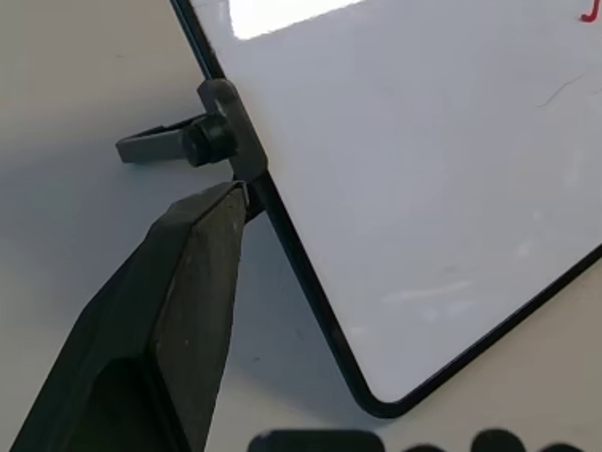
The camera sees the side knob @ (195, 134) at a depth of 10.8 centimetres.
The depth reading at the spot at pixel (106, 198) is 16.3 centimetres.
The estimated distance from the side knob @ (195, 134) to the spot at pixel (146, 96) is 9.3 centimetres.
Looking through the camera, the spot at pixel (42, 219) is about 15.8 centimetres away.
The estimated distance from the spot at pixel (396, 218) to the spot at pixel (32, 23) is 16.3 centimetres.
